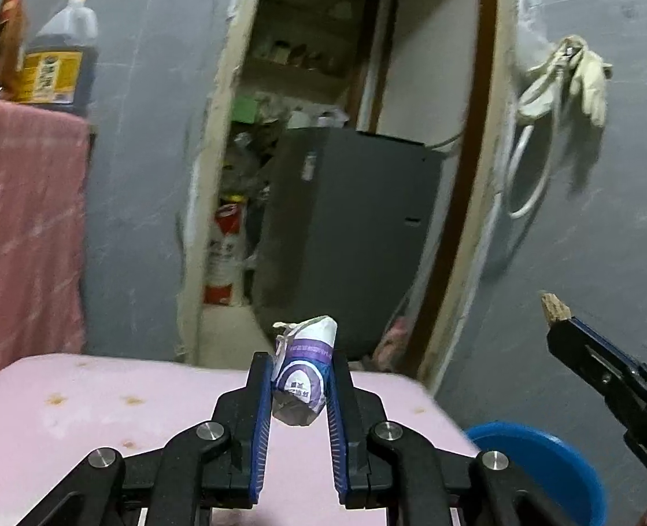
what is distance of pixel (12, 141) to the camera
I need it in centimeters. 22.6 centimeters
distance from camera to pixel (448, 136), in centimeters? 127.2 centimeters
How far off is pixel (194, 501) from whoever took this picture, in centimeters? 5.3 centimeters
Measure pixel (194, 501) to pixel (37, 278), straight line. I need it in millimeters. 440 millimeters
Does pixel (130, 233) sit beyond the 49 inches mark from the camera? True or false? false
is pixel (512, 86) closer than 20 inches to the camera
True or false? false
